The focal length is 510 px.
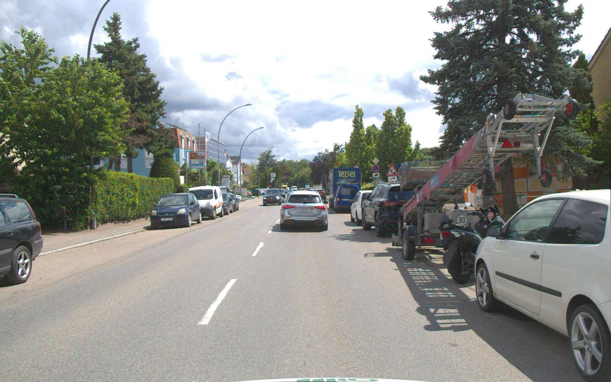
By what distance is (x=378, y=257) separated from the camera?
38.6 feet

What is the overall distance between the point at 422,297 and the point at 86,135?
1609cm

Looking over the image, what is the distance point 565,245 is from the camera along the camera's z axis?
4.68 m

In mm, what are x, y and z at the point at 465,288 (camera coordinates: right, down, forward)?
(2404, 1493, 7984)

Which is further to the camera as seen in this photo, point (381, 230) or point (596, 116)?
point (596, 116)

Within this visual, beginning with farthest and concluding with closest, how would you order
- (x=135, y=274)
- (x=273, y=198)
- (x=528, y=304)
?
(x=273, y=198), (x=135, y=274), (x=528, y=304)

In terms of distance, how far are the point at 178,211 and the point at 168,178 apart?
36.1ft

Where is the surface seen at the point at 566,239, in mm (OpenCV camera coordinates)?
(2376, 454, 4759)

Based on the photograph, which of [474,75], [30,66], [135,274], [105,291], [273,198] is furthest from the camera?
[273,198]

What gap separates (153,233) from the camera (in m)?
19.9

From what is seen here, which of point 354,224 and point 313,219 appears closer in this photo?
point 313,219

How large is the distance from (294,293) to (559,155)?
13186 mm

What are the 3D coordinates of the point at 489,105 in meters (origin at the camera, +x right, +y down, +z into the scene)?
(7.07, -3.08, 20.29)

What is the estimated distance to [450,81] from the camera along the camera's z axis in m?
20.1

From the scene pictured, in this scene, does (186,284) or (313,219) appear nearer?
(186,284)

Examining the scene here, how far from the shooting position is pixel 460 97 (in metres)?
20.1

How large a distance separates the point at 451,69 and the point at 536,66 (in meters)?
3.05

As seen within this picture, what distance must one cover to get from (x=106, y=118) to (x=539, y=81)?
1577 centimetres

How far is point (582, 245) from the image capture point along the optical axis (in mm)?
4383

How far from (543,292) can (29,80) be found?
20.1 meters

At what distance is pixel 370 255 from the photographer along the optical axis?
12.1m

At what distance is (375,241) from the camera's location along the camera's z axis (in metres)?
15.3

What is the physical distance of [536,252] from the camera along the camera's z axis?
5.18 m
